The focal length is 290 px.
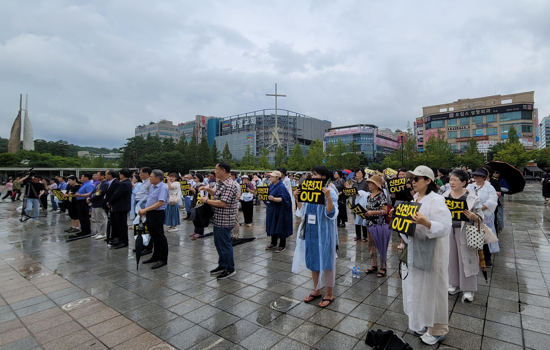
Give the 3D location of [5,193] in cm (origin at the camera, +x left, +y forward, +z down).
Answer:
(2344, 2489, 160)

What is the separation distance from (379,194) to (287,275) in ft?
7.26

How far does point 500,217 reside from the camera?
8.21 meters

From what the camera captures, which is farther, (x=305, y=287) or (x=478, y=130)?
(x=478, y=130)

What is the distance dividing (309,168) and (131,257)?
145 ft

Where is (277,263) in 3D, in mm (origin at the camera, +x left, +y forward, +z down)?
(-44, 5949, 1844)

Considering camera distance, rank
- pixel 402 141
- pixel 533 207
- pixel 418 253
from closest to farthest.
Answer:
pixel 418 253, pixel 533 207, pixel 402 141

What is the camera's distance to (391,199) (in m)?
7.96

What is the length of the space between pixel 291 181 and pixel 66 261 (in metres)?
11.0

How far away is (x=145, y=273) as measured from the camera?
5.45 metres

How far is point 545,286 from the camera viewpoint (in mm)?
4473

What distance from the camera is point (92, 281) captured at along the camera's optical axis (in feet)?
16.6

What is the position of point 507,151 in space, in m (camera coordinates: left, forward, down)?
(-32.39, 39.97, -3.31)

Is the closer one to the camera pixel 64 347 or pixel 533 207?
pixel 64 347

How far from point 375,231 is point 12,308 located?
5734 millimetres

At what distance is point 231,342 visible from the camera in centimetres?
316

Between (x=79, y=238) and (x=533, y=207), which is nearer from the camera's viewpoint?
(x=79, y=238)

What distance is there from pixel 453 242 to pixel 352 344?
2.23m

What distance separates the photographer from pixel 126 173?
7527 millimetres

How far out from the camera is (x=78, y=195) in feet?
27.9

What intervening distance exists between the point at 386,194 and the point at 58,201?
1621 centimetres

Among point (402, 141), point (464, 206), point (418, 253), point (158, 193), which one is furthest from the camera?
point (402, 141)

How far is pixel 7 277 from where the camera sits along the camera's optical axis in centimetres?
544
